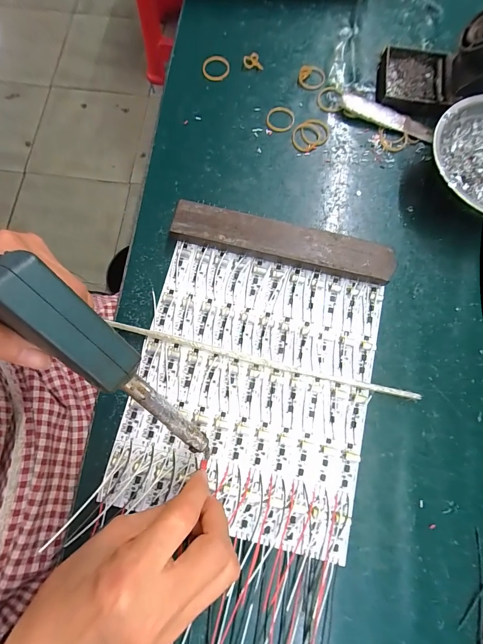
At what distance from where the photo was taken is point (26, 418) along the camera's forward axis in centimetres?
28.7

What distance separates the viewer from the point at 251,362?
25.3 cm

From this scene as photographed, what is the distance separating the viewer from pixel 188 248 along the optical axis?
27.8 cm

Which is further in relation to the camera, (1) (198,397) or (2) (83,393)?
(2) (83,393)

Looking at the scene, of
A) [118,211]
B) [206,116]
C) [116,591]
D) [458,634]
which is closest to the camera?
[116,591]

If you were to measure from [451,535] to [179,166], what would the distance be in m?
0.400

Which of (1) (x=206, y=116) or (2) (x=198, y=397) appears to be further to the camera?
(1) (x=206, y=116)

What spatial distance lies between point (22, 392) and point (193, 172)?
0.914 feet

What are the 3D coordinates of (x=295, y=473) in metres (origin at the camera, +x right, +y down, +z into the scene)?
(0.044, 0.123, 0.240)

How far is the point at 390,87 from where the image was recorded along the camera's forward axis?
0.985 ft

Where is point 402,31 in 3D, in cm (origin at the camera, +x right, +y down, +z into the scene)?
(17.5, -31.7, 32.5)

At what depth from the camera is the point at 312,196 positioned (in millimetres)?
290

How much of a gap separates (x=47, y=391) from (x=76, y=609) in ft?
0.671

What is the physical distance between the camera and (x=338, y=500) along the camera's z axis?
235mm

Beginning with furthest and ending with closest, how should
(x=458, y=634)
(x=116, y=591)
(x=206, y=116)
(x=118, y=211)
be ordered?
1. (x=118, y=211)
2. (x=206, y=116)
3. (x=458, y=634)
4. (x=116, y=591)

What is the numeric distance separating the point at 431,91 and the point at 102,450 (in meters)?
0.464

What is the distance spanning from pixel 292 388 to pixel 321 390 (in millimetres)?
25

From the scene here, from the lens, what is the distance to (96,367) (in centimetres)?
15.7

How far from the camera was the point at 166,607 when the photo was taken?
15.5 centimetres

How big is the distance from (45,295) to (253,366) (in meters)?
0.163

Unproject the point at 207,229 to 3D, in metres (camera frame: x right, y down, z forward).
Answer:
(-0.030, -0.083, 0.266)

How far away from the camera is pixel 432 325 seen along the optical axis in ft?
0.879

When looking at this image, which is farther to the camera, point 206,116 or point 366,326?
point 206,116
